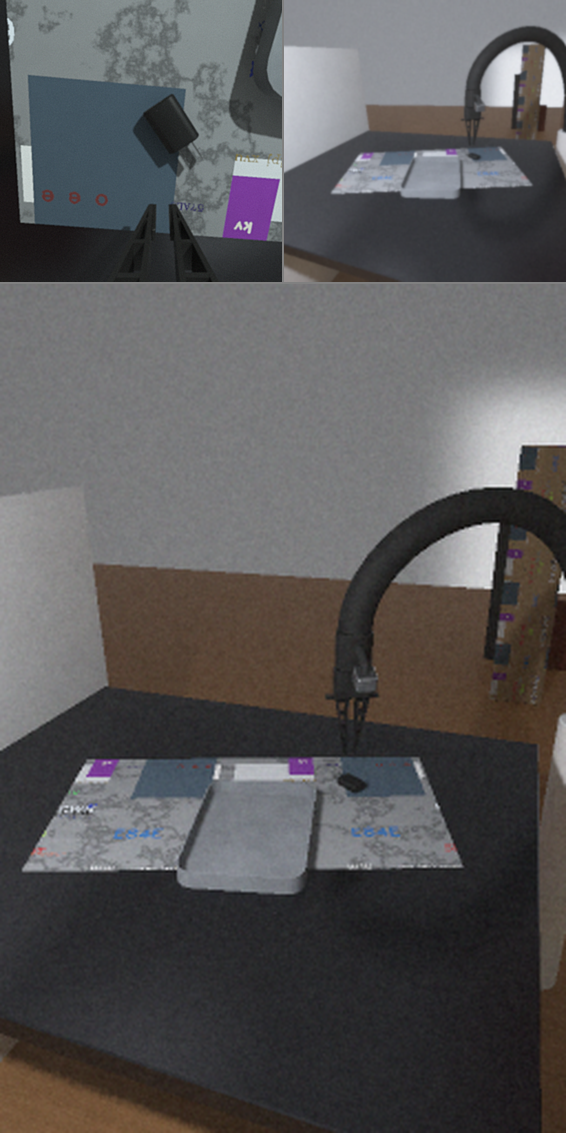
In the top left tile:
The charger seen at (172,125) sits 65 millimetres from the gripper's fingertips.
